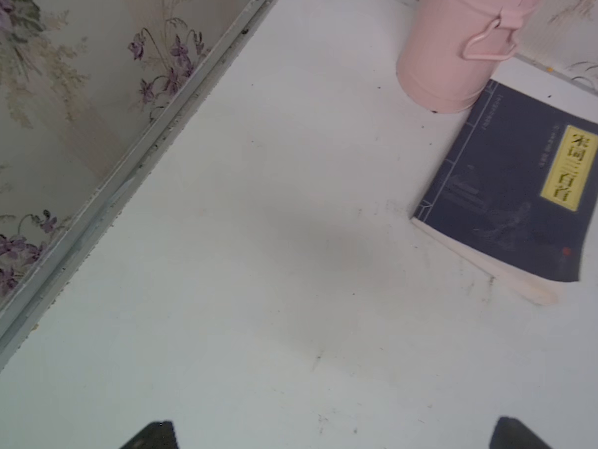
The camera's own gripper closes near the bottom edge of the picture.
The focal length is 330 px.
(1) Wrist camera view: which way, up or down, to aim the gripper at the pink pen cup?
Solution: Up from the camera's view.
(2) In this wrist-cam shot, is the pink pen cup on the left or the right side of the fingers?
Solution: I'd say right.
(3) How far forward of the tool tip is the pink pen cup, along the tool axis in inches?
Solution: Estimated 10.3 inches.
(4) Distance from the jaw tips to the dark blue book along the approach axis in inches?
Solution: About 9.6 inches.
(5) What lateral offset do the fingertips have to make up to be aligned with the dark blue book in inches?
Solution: Roughly 6.6 inches right for the dark blue book.
